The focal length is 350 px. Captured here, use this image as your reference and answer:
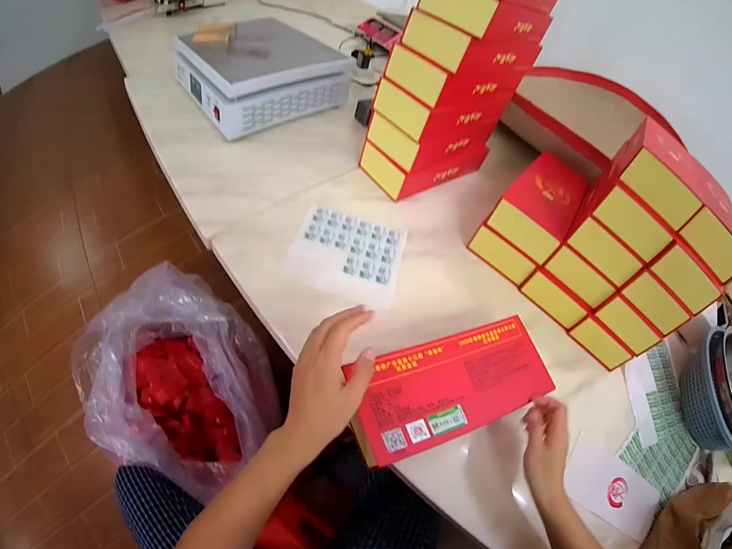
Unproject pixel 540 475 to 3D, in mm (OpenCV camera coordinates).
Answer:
(189, 230, 316)

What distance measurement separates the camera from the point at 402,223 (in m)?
0.62

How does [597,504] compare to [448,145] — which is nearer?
[597,504]

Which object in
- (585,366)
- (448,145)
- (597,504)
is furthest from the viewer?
(448,145)

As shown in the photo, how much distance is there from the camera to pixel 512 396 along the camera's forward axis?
39.5 centimetres

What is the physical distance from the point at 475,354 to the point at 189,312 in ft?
1.76

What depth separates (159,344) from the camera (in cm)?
87.0

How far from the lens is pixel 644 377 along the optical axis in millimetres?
527

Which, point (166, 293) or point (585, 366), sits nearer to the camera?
point (585, 366)

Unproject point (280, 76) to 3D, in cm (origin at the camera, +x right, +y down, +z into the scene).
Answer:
(-19.2, -41.0, 64.5)

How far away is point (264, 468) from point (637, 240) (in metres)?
0.77

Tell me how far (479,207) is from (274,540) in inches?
30.18

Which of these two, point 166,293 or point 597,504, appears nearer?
point 597,504

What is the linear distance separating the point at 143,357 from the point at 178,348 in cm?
11.6

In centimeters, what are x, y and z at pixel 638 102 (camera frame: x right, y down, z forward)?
(97.6, -65.3, 90.0)

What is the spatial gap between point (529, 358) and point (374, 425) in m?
0.23

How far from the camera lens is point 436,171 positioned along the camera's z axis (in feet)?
2.14

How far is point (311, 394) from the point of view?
0.31m

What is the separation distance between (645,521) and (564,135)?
80.2 cm

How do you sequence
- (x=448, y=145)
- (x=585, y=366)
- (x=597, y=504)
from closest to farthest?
(x=597, y=504) → (x=585, y=366) → (x=448, y=145)

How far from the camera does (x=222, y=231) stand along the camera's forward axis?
1.796 feet

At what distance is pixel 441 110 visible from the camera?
0.51 m

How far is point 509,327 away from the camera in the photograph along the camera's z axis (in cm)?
45.8
